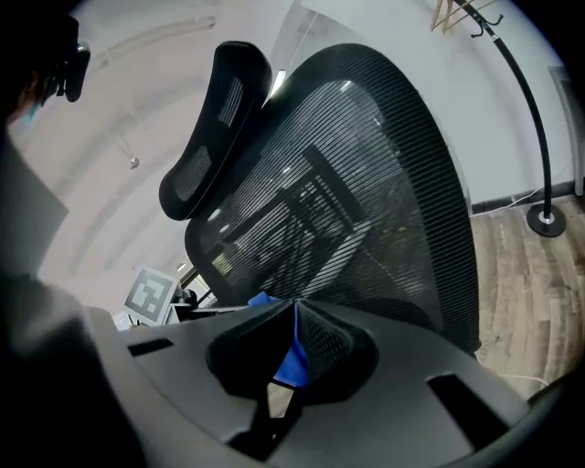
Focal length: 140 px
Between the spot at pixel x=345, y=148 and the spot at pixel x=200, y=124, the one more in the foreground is the spot at pixel x=345, y=148.
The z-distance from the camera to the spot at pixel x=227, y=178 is 21.7 centimetres.
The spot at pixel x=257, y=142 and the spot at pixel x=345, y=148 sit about 12.5 centimetres from each other.
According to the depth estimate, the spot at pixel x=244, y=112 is 14.4 centimetres from the camera.
